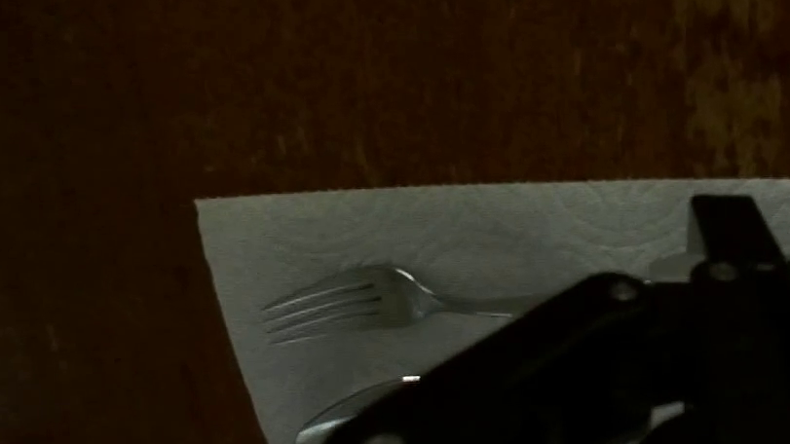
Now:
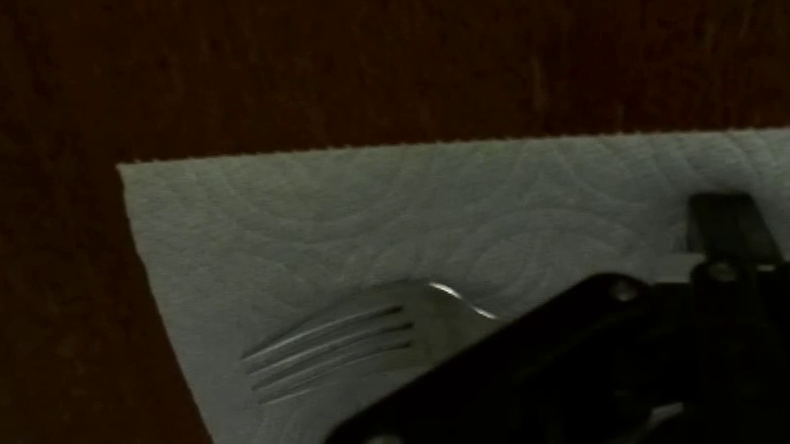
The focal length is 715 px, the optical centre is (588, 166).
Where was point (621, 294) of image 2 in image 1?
on the gripper
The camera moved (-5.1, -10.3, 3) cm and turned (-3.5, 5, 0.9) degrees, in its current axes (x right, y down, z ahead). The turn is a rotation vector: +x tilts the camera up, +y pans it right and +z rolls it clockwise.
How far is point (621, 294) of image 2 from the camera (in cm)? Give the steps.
Match in image 1: it moves with the camera, so can't triangulate
Estimated depth ~ 11.8 cm
